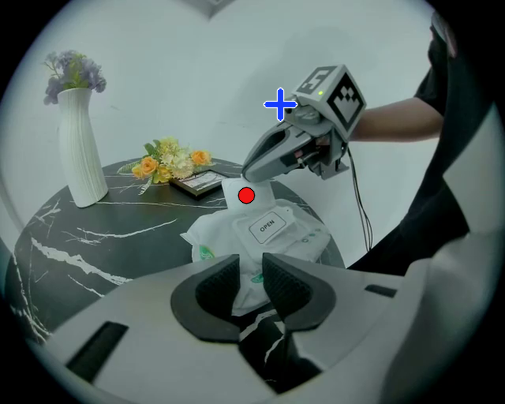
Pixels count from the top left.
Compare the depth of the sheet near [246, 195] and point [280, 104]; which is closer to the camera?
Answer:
the sheet near [246, 195]
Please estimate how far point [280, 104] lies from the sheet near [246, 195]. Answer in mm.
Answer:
424 millimetres
